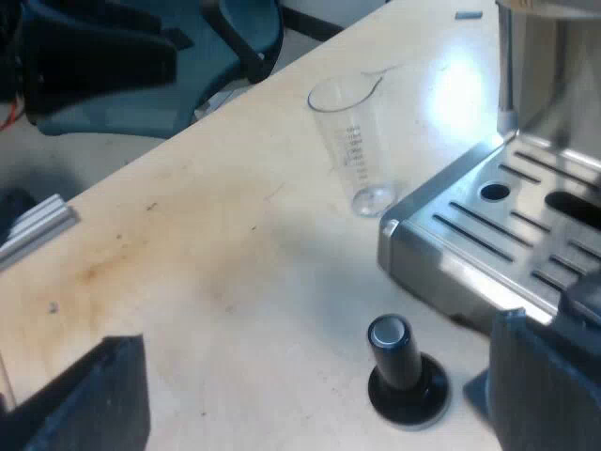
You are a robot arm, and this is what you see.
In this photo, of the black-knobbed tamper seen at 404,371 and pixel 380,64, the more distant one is pixel 380,64.
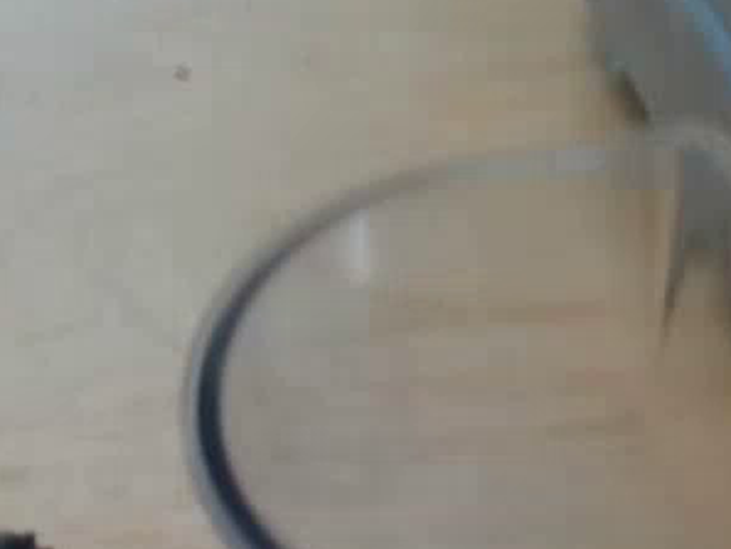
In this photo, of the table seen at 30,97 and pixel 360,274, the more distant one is the table seen at 30,97.
